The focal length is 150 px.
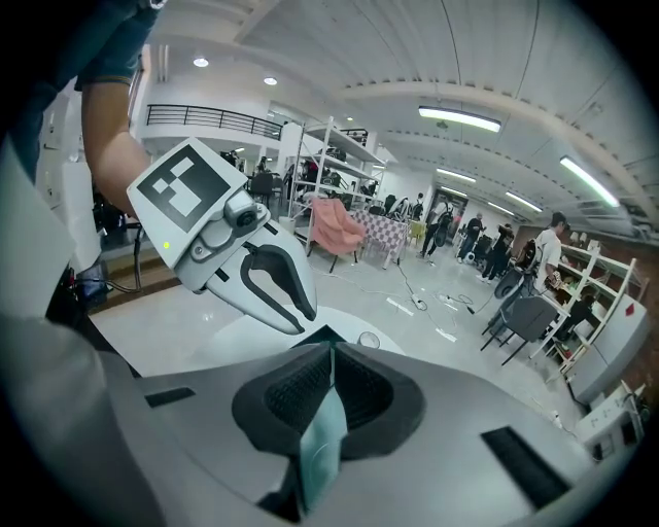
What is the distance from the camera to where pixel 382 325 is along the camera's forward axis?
2225 millimetres

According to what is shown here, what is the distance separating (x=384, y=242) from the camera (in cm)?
382.8

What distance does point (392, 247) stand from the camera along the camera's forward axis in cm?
370.5

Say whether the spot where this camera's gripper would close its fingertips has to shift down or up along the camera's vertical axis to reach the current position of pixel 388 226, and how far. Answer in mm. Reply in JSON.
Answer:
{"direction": "up", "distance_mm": 958}

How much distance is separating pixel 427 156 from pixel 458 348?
8.542m

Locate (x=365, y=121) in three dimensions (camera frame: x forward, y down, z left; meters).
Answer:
(4.870, -5.628, -1.331)

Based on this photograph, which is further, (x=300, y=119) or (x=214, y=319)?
(x=300, y=119)

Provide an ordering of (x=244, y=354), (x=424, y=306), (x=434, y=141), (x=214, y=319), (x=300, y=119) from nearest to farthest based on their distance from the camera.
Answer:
(x=244, y=354) → (x=214, y=319) → (x=424, y=306) → (x=434, y=141) → (x=300, y=119)

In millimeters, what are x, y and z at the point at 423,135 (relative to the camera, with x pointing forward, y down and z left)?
(4757, -5252, -3780)

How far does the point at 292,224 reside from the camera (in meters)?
4.190

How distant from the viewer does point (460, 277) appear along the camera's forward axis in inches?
186.55

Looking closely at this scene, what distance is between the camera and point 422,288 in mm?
3465

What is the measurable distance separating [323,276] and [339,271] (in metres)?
0.459

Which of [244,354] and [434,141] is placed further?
[434,141]

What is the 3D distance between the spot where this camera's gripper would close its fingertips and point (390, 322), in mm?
2571

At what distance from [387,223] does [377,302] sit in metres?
2.045

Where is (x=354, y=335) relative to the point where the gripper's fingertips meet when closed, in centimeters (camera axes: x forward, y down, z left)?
(44.8, 21.9, -9.4)

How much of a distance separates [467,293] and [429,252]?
2621 mm

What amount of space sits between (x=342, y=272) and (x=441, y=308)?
230.9cm

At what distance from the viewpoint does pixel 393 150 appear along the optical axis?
6796 millimetres

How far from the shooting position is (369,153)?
14.219ft

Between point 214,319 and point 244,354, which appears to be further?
point 214,319

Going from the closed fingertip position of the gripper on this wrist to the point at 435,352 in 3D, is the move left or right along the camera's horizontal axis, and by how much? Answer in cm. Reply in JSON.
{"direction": "right", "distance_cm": 152.0}

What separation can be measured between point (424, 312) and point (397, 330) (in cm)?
91.5

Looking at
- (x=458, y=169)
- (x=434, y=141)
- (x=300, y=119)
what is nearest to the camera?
(x=434, y=141)

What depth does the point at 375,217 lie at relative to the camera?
3.901 m

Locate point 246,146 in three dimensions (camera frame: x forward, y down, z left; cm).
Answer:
(1002.7, -952.0, 692.9)
